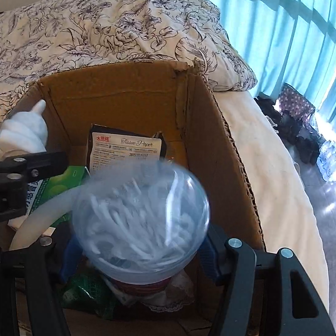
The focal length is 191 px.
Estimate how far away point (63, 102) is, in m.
0.257
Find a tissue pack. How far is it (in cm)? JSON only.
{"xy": [123, 148], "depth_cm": 24.5}
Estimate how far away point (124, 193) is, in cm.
7.7
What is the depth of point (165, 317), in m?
0.149
